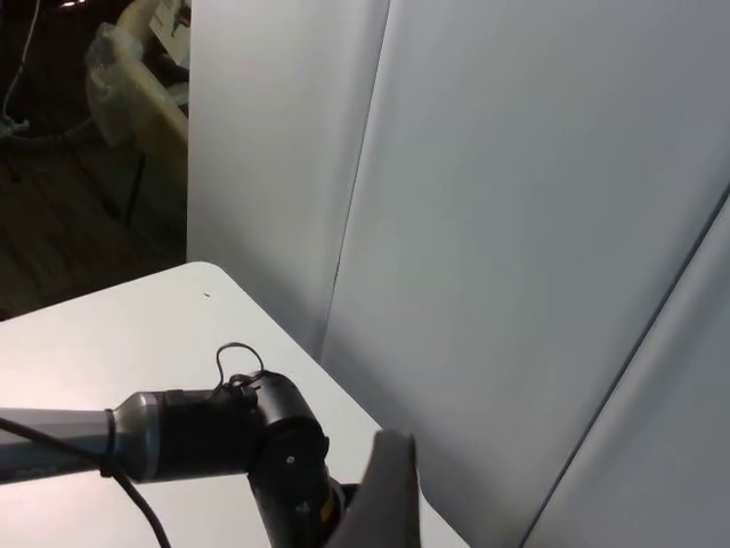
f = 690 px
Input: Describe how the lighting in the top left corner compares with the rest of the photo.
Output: Much darker
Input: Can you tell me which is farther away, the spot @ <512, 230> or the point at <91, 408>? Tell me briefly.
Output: I'd go with the point at <91, 408>.
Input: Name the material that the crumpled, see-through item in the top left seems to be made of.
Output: Thin clear plastic
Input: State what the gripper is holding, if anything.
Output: The gripper isn't visibly holding anything.
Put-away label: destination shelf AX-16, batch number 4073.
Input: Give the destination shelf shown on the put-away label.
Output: The destination shelf is AX-16.
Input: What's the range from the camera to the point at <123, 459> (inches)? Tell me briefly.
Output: Somewhere near 15.7 inches.
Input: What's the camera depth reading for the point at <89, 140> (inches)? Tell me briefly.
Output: It's about 107.4 inches away.
